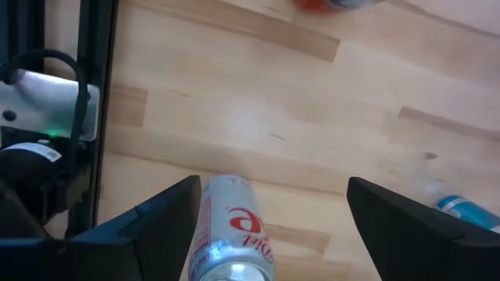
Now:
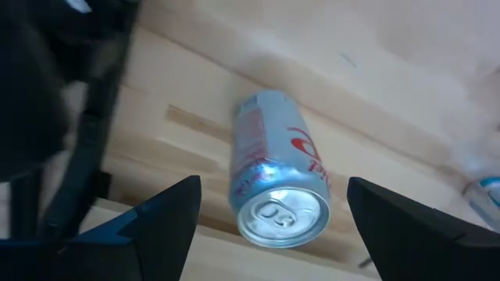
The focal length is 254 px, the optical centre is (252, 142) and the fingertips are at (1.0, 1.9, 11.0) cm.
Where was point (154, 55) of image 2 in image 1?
[120, 170]
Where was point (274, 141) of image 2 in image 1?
[216, 225]
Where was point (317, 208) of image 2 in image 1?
[259, 276]
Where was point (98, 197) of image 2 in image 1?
out of view
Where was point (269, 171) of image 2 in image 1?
[210, 253]
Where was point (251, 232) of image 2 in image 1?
out of view
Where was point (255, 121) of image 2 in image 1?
[206, 208]
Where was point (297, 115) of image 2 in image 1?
[244, 192]
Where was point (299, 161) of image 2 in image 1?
[235, 238]
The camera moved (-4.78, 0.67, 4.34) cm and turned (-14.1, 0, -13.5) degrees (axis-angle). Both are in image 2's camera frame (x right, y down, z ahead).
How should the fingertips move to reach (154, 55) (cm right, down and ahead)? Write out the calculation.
Same point in image 1: (120, 170)
Lens distortion: small
Corrected for the turn = (120, 170) rotated by (14.1, 0, 13.5) degrees = (122, 75)
Disparity in x = 122 - 154 = -32 px
Pixels from centre = 122 - 252 = -130 px
Depth = (focal length × move right - pixels from centre × move ahead) / disparity = (254 × (-4.78) - (-130) × 4.34) / (-32) = (-1214.12 - (-564.2)) / (-32) = -649.92 / (-32) = 20.3 cm
Right of the camera ≈ -7.9 cm
Down from the camera ≈ -7.1 cm
From the fingertips = (right, down, depth) - fingertips = (-7.9, -7.1, 20.3) - (1.0, 1.9, 11.0) = (-8.9, -9.0, 9.3) cm
Between the fingers? no
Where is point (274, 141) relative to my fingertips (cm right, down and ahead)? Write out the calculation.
Same point in image 1: (216, 225)
Lens distortion: small
Corrected for the turn = (216, 225) rotated by (14.1, 0, 13.5) degrees = (207, 150)
Disparity in x = 207 - 274 = -67 px
Pixels from centre = 207 - 252 = -45 px
Depth = (focal length × move right - pixels from centre × move ahead) / disparity = (254 × (-4.78) - (-45) × 4.34) / (-67) = (-1214.12 - (-195.3)) / (-67) = -1018.82 / (-67) = 15.2 cm
Right of the camera = (x - centre x) × depth / focal length = (274 - 252) × 15.2 / 254 = 1.3 cm
Down from the camera = (y - centre y) × depth / focal length = (141 - 142) × 15.2 / 254 = -0.1 cm
From the fingertips = (right, down, depth) - fingertips = (1.3, -0.1, 15.2) - (1.0, 1.9, 11.0) = (0.3, -2.0, 4.2) cm
Between the fingers? no
